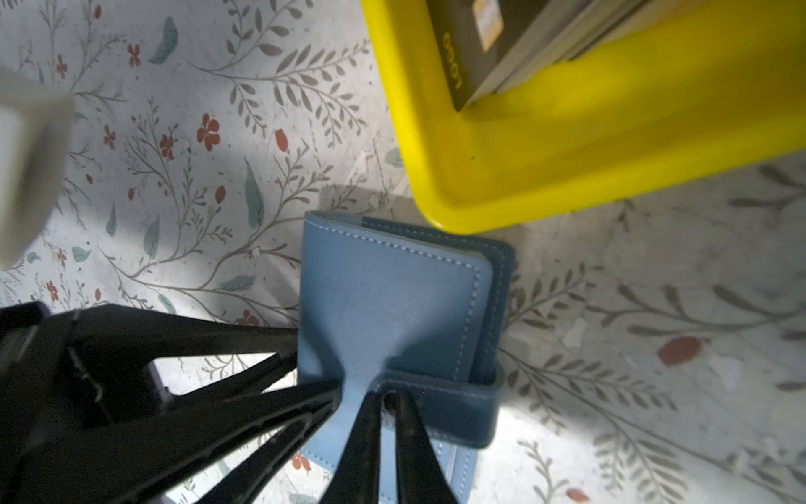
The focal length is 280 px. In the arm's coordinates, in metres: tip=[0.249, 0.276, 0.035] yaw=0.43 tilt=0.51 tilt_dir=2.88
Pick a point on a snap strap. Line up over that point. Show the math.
Snap strap: pixel (457, 401)
Where the gripper would land: (392, 408)
Gap right in the picture ≈ 0.020 m
Gap up in the picture ≈ 0.006 m
Picture right, in the arm's axes = (cos(yaw), sin(yaw)) = (cos(0.43), sin(0.43)) = (0.909, 0.417)
Picture up, in the arm's axes = (-sin(yaw), cos(yaw)) = (-0.417, 0.909)
Move = gap right × picture right + gap up × picture up = 0.020 × (0.909, 0.417) + 0.006 × (-0.417, 0.909) = (0.016, 0.014) m
Goal = tip + move = (0.249, 0.276) + (0.016, 0.014) = (0.265, 0.290) m
Distance to move = √(0.016² + 0.014²) = 0.021 m
Lined up to begin with (within 0.02 m)? 0.021 ≥ 0.02, so no
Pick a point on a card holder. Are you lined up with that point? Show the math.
Card holder: pixel (393, 305)
Where the gripper would land: (392, 408)
Gap right in the picture ≈ -0.003 m
Gap up in the picture ≈ 0.032 m
Picture right, in the arm's axes = (cos(yaw), sin(yaw)) = (cos(0.43), sin(0.43)) = (0.909, 0.417)
Picture up, in the arm's axes = (-sin(yaw), cos(yaw)) = (-0.417, 0.909)
Move = gap right × picture right + gap up × picture up = -0.003 × (0.909, 0.417) + 0.032 × (-0.417, 0.909) = (-0.016, 0.028) m
Goal = tip + move = (0.249, 0.276) + (-0.016, 0.028) = (0.233, 0.304) m
Distance to move = √((-0.016)² + 0.028²) = 0.032 m
Lined up (within 0.02 m)? 0.032 ≥ 0.02, so no
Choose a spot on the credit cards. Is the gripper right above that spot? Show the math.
Credit cards: pixel (468, 48)
Where the gripper would land: (392, 408)
Gap right in the picture ≈ 0.020 m
Gap up in the picture ≈ 0.102 m
Picture right, in the arm's axes = (cos(yaw), sin(yaw)) = (cos(0.43), sin(0.43)) = (0.909, 0.417)
Picture up, in the arm's axes = (-sin(yaw), cos(yaw)) = (-0.417, 0.909)
Move = gap right × picture right + gap up × picture up = 0.020 × (0.909, 0.417) + 0.102 × (-0.417, 0.909) = (-0.024, 0.101) m
Goal = tip + move = (0.249, 0.276) + (-0.024, 0.101) = (0.225, 0.377) m
Distance to move = √((-0.024)² + 0.101²) = 0.104 m
Lined up (within 0.02 m)? 0.104 ≥ 0.02, so no
